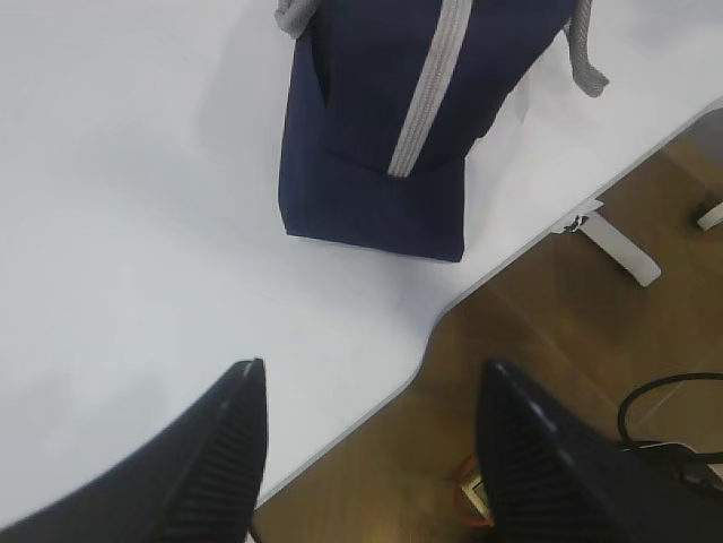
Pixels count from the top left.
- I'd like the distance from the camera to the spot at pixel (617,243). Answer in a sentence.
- The camera sees the spot at pixel (617,243) at a depth of 125.4 cm.
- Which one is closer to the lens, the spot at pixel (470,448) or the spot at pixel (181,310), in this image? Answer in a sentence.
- For the spot at pixel (470,448) versus the spot at pixel (181,310), closer to the camera is the spot at pixel (181,310).
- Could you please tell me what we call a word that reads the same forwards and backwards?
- A palindrome
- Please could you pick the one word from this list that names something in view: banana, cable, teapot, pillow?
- Cable
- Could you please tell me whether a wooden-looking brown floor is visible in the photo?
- Yes, it is.
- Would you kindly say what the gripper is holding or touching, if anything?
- The gripper does not appear to be holding anything, as the space between its dark fingers is empty.
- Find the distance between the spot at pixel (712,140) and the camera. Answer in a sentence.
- Seen from the camera, the spot at pixel (712,140) lies at a depth of 136.0 cm.
